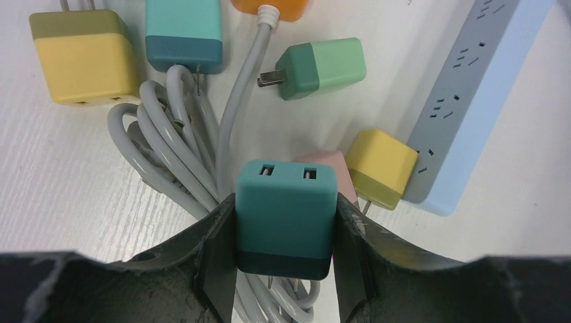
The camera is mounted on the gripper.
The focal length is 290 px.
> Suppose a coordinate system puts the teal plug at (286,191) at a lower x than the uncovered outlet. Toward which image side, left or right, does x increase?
right
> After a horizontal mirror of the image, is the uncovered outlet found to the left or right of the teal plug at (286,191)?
left
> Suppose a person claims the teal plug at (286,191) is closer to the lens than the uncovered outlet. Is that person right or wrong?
right
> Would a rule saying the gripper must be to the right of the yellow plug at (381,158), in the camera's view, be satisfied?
no
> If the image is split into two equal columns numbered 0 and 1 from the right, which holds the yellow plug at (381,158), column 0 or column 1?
column 0
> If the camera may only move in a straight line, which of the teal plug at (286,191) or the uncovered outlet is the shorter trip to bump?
the teal plug
